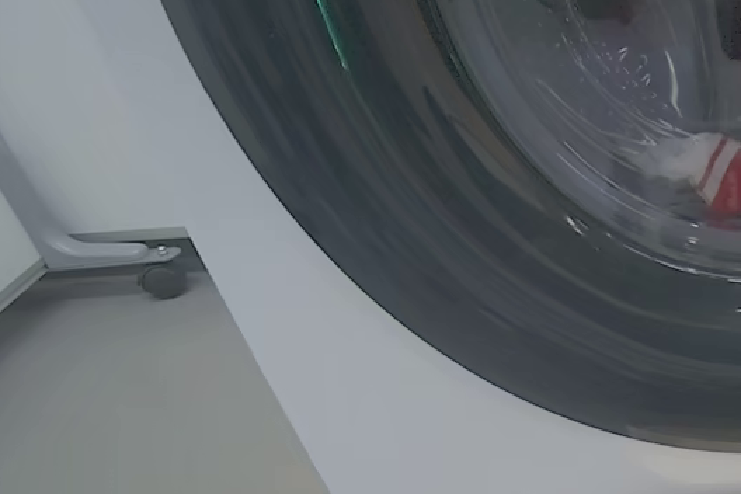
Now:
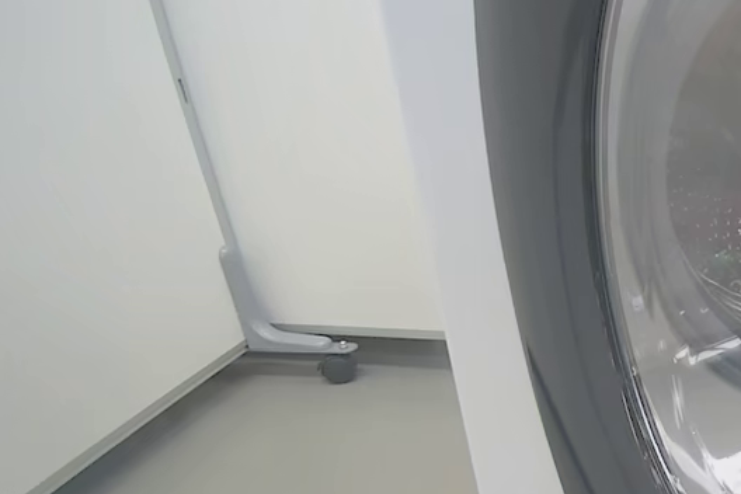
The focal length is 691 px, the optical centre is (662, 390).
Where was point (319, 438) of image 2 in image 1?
[144, 367]
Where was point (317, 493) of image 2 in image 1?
[147, 434]
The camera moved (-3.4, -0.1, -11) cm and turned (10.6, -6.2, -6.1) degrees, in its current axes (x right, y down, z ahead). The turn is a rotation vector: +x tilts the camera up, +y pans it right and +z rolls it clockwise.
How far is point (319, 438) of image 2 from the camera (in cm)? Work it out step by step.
Same point in image 1: (144, 367)
Lens distortion: too large to triangulate
Depth ~ 93.4 cm
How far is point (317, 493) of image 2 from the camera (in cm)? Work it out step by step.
Same point in image 1: (147, 434)
Lens distortion: too large to triangulate
Depth ~ 83.6 cm
